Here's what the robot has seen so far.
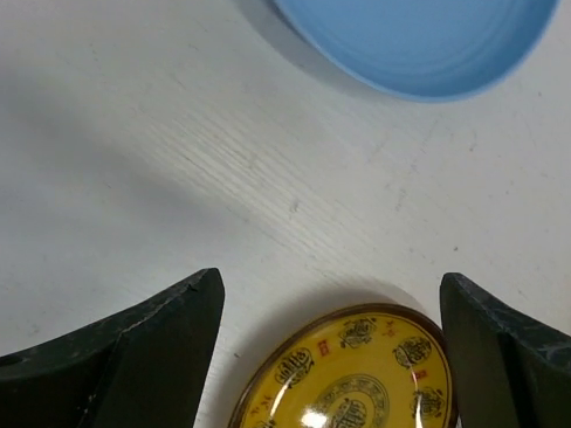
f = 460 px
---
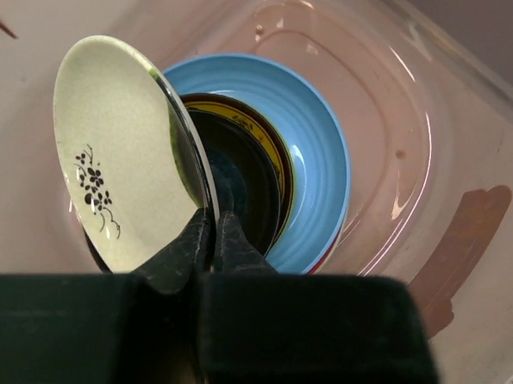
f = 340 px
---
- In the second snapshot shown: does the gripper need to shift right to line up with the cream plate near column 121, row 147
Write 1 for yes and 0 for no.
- 0
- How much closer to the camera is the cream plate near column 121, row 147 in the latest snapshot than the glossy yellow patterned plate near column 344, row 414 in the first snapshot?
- 8.3 centimetres
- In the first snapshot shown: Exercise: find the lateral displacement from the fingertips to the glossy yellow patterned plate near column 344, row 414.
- right by 0.5 centimetres
